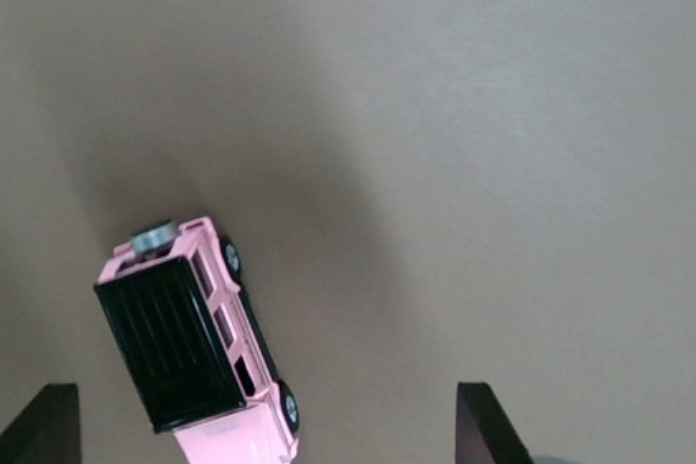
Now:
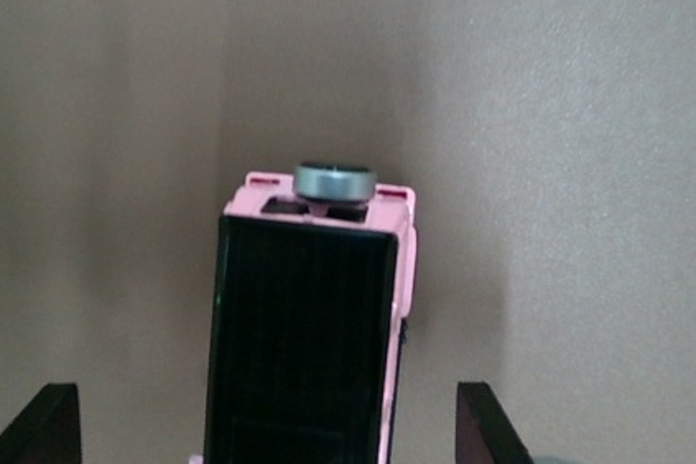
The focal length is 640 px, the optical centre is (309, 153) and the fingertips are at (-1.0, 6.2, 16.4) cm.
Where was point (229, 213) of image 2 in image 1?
[99, 282]
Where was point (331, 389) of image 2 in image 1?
[191, 349]
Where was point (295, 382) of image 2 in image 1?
[171, 355]
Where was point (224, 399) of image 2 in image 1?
[141, 381]
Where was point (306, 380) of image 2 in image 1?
[176, 351]
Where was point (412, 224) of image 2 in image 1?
[213, 235]
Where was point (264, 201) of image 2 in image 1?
[118, 265]
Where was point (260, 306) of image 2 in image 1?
[135, 325]
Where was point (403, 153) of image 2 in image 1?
[201, 185]
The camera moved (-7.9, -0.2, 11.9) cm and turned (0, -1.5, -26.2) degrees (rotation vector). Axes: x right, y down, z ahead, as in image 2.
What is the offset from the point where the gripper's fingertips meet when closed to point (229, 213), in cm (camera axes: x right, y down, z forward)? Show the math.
Same point in image 1: (99, 282)
Lens distortion: small
Corrected for the turn = (99, 282) rotated by (0, 1.5, 26.2) degrees = (82, 180)
Shift in x = 82 − 229 = -147 px
Pixels from centre = 82 − 309 = -227 px
Depth = (focal length × move right − pixels from centre × move ahead) / shift = (640 × (-7.9) − (-227) × 11.9) / (-147) = (-5056 − (-2701.3)) / (-147) = -2354.7 / (-147) = 16.0 cm
Right of the camera = (x − centre x) × depth / focal length = (229 − 309) × 16.0 / 640 = -2.0 cm
Down from the camera = (y − centre y) × depth / focal length = (213 − 153) × 16.0 / 640 = 1.5 cm
From the fingertips = (right, down, depth) − fingertips = (-2.0, 1.5, 16.0) − (-1.0, 6.2, 16.4) = (-1.0, -4.7, -0.4) cm
If I closed now, would that point be between the fingertips? no
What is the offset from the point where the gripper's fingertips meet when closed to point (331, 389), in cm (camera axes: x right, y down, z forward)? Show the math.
Same point in image 1: (191, 349)
Lens distortion: small
Corrected for the turn = (191, 349) rotated by (0, 1.5, 26.2) degrees = (134, 280)
Shift in x = 134 − 331 = -197 px
Pixels from centre = 134 − 309 = -175 px
Depth = (focal length × move right − pixels from centre × move ahead) / shift = (640 × (-7.9) − (-175) × 11.9) / (-197) = (-5056 − (-2082.5)) / (-197) = -2973.5 / (-197) = 15.1 cm
Right of the camera = (x − centre x) × depth / focal length = (331 − 309) × 15.1 / 640 = 0.5 cm
Down from the camera = (y − centre y) × depth / focal length = (389 − 153) × 15.1 / 640 = 5.6 cm
From the fingertips = (right, down, depth) − fingertips = (0.5, 5.6, 15.1) − (-1.0, 6.2, 16.4) = (1.5, -0.6, -1.3) cm
If I closed now, would that point be between the fingertips? yes
